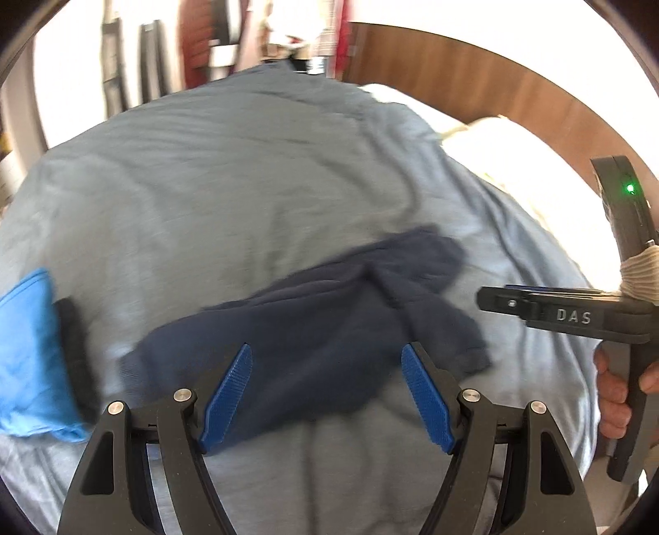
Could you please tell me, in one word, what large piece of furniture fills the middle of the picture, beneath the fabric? Bed
If I'm looking through this camera, how far away is pixel 456,343? 26.7cm
How much more distant than the point seen at 313,341 is the white pillow seen at 515,164? 18.5cm
Pixel 255,357 and pixel 213,268: which is further from the camera? pixel 213,268
How far does pixel 535,282 lie from the point of view of this shot? 32.4cm
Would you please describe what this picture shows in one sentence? A gripper with blue-padded fingers faces a grey-covered bed with a crumpled navy garment or cloth on it, a bright blue fabric item at the left, white pillows by a wooden headboard, and a hand holding a black device marked DAS at the right.
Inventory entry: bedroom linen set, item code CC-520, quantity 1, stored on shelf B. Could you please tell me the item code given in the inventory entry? The item code is CC-520.
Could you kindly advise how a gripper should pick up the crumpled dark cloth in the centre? Pinch a raised fold and lift gently.
